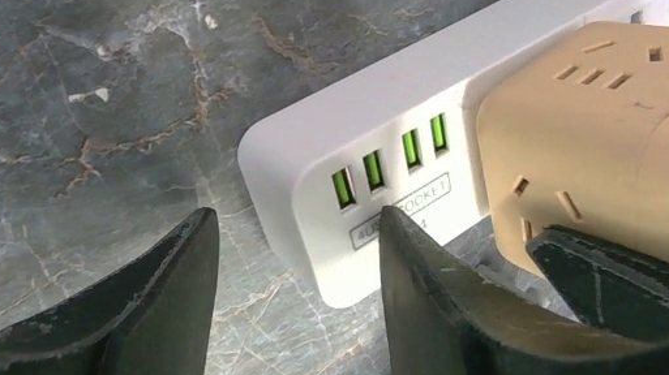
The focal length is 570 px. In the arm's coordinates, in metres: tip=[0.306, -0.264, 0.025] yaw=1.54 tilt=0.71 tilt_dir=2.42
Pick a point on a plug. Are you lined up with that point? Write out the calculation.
Plug: at (656, 130)
Spot straight below the gripper: (295, 221)
Offset right in the image ≈ 0.048 m
Offset up in the image ≈ 0.034 m
Image right, in the arm's axes = (cos(yaw), sin(yaw)) = (cos(1.54), sin(1.54)) = (0.031, 1.000)
Image up, in the arm's axes = (-sin(yaw), cos(yaw)) = (-1.000, 0.031)
Move = offset right × image right + offset up × image up = 0.048 × (0.031, 1.000) + 0.034 × (-1.000, 0.031) = (-0.033, 0.049) m
Target = tip + move = (0.306, -0.264) + (-0.033, 0.049) = (0.273, -0.215) m
Distance to move = √((-0.033)² + 0.049²) = 0.059 m
Lined up (within 0.02 m)? 0.059 ≥ 0.02, so no
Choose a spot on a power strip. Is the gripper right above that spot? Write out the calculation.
Power strip: at (368, 146)
Spot straight below the gripper: (295, 221)
Offset right in the image ≈ 0.014 m
Offset up in the image ≈ 0.022 m
Image right, in the arm's axes = (cos(yaw), sin(yaw)) = (cos(1.54), sin(1.54)) = (0.031, 1.000)
Image up, in the arm's axes = (-sin(yaw), cos(yaw)) = (-1.000, 0.031)
Move = offset right × image right + offset up × image up = 0.014 × (0.031, 1.000) + 0.022 × (-1.000, 0.031) = (-0.022, 0.015) m
Target = tip + move = (0.306, -0.264) + (-0.022, 0.015) = (0.284, -0.249) m
Distance to move = √((-0.022)² + 0.015²) = 0.027 m
Lined up (within 0.02 m)? 0.027 ≥ 0.02, so no
